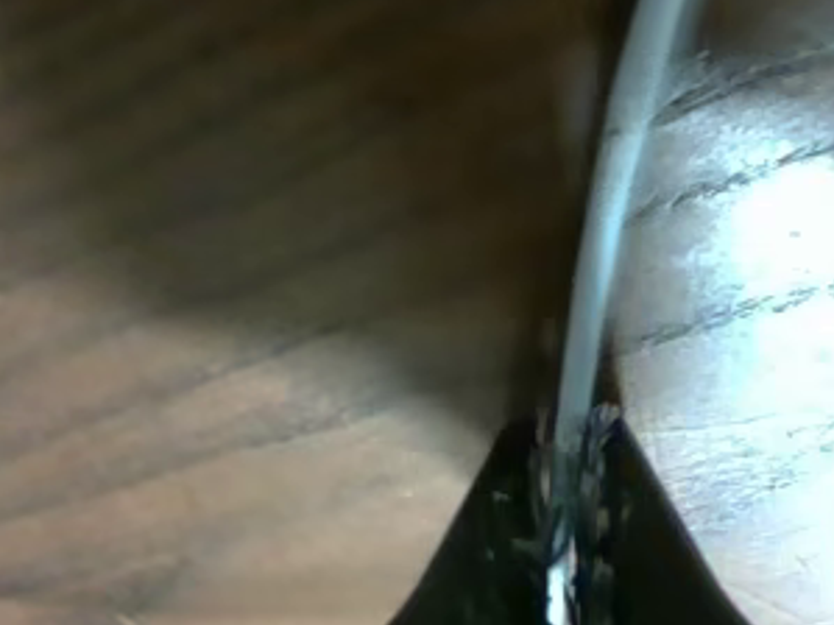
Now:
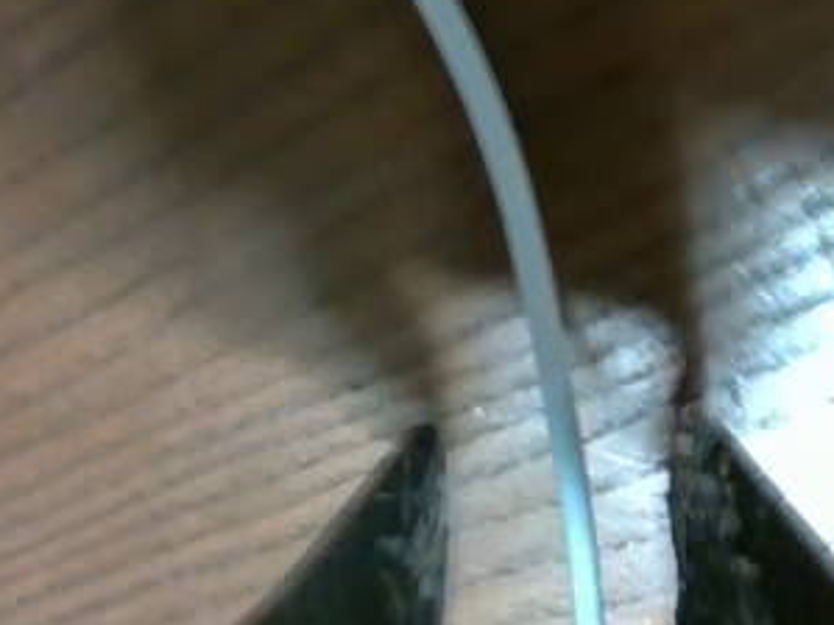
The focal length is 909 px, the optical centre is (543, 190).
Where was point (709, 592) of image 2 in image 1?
on the gripper
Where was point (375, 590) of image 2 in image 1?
on the gripper
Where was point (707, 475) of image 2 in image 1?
on the gripper
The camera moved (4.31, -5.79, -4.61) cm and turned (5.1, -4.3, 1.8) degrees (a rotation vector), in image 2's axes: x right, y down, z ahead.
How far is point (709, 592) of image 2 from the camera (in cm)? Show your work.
Match in image 1: it moves with the camera, so can't triangulate
Depth by eye ~ 7.4 cm
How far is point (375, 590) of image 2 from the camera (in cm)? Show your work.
Match in image 1: it moves with the camera, so can't triangulate
Depth by eye ~ 6.5 cm
